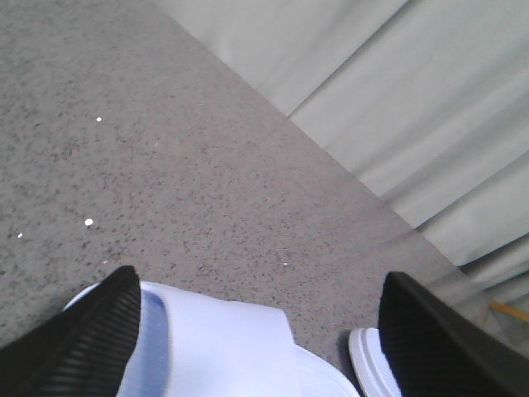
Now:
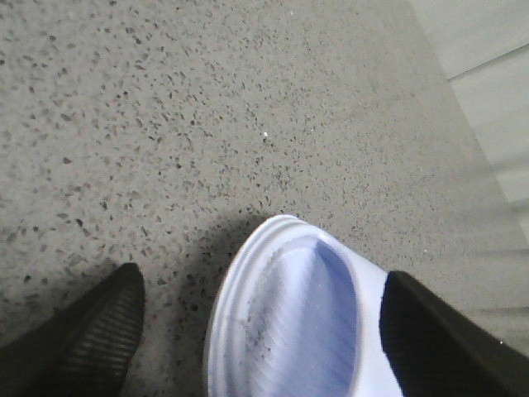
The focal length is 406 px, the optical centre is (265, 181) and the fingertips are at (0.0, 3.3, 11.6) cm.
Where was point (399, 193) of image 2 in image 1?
[247, 226]
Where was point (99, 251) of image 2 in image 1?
out of view
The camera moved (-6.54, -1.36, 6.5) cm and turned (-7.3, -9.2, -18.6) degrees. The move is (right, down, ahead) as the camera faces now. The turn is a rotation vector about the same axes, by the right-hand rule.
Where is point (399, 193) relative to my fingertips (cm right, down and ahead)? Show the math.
Match in image 1: (247, 226)
Lens distortion: small
With the camera's turn undone = (247, 226) rotated by (7.3, 9.2, 18.6) degrees = (306, 177)
Shift in x = 306 - 399 = -93 px
Pixels from centre = 306 - 265 = 41 px
Depth = (focal length * move right - pixels from centre * move ahead) / shift = (406 * (-6.54) - 41 * 6.5) / (-93) = (-2655.24 - 266.5) / (-93) = -2921.74 / (-93) = 31.4 cm
Right of the camera = (x - centre x) * depth / focal length = (399 - 265) * 31.4 / 406 = 10.4 cm
Down from the camera = (y - centre y) * depth / focal length = (193 - 181) * 31.4 / 406 = 0.9 cm
From the fingertips = (right, down, depth) - fingertips = (10.4, 0.9, 31.4) - (0.0, 3.3, 11.6) = (10.4, -2.4, 19.8) cm
Would closing now pinch that exact spot? no
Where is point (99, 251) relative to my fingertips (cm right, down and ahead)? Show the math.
Match in image 1: out of view, so can't triangulate
Estimated depth: about 12.5 cm
Right of the camera = (x - centre x) * depth / focal length = (99 - 265) * 12.5 / 406 = -5.1 cm
Down from the camera = (y - centre y) * depth / focal length = (251 - 181) * 12.5 / 406 = 2.2 cm
From the fingertips = (right, down, depth) - fingertips = (-5.1, 2.2, 12.5) - (0.0, 3.3, 11.6) = (-5.1, -1.1, 0.9) cm
Would closing now pinch that exact spot? no
